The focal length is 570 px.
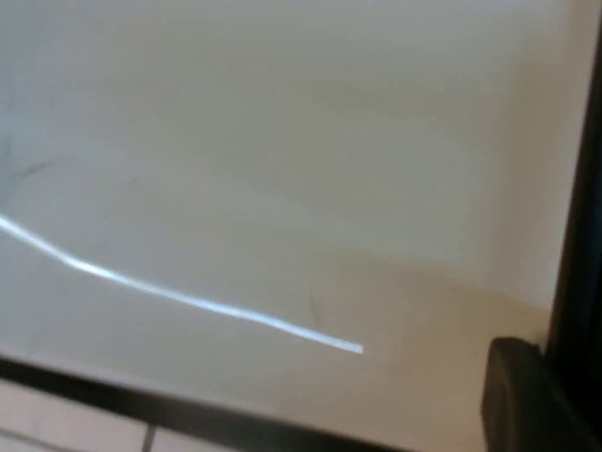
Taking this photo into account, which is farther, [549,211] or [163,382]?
[163,382]

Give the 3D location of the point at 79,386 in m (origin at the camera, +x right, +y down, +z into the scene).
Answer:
(-0.058, 0.042, 0.155)

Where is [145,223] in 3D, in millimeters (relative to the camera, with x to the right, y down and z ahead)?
(-35, 0, 133)

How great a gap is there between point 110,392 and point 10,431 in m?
0.04

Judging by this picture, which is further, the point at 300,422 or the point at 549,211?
the point at 300,422

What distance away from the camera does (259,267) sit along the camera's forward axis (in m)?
0.13

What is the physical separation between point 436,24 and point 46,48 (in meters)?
0.08

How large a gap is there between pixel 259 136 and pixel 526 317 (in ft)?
0.24

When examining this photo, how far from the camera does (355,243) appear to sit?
0.13 meters

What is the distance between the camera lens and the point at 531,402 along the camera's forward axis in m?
0.09

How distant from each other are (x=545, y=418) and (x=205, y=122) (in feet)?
0.28

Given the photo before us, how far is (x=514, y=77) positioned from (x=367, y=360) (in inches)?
2.86

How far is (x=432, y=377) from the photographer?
136mm

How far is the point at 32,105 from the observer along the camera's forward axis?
0.13 metres

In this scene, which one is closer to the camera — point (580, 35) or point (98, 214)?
point (580, 35)

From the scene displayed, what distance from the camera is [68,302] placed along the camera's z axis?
145 mm

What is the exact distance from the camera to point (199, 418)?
151 mm

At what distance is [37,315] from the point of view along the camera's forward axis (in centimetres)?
14.8

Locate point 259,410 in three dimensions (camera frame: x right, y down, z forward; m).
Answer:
(-0.011, 0.047, 0.147)

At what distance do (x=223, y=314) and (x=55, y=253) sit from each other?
0.04 meters

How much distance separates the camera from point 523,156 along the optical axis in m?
0.11
